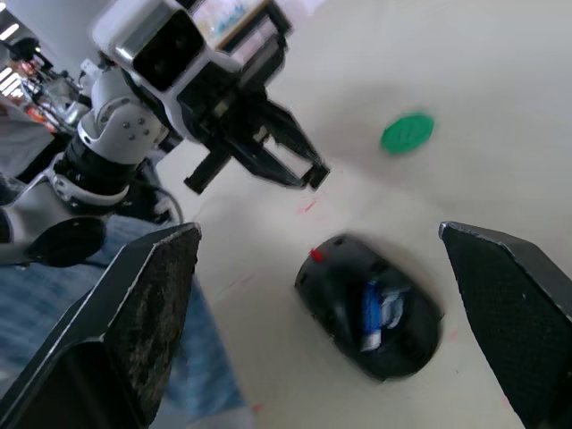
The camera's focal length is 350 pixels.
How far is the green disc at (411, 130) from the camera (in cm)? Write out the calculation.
Real span ≈ 4.4 cm
Edge pixels: (385, 149), (430, 117)
Apparent span = √((430 − 385)² + (149 − 117)²) = 55 px
Distance from the camera = focal length × real span ÷ apparent span = 350 × 4.4 ÷ 55 = 28.0 cm
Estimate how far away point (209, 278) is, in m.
0.34
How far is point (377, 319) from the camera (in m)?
0.18
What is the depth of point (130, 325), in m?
0.06
